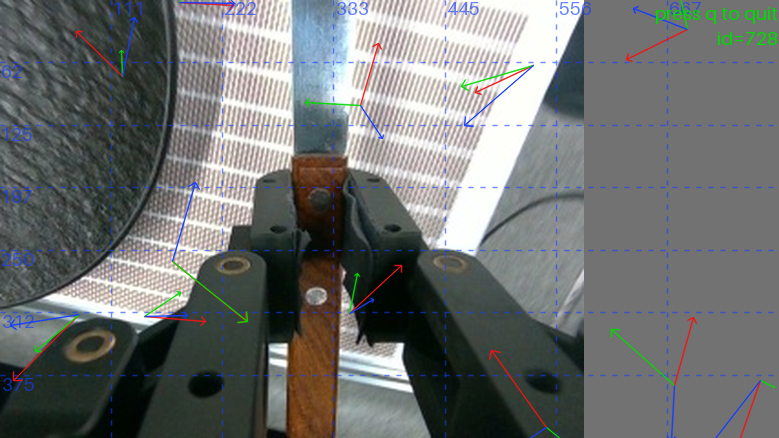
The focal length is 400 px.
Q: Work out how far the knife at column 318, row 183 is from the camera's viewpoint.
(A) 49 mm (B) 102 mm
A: B
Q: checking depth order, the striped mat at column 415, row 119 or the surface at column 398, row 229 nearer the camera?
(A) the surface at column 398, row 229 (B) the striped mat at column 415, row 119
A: A
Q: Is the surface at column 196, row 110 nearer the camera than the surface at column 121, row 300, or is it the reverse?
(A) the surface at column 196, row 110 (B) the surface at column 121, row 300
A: A
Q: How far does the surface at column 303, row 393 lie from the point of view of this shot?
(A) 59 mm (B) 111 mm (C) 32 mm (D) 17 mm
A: B
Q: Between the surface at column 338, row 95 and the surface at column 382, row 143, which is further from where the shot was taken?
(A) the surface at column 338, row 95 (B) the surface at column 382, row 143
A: B
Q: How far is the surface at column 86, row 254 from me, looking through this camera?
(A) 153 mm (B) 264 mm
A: A
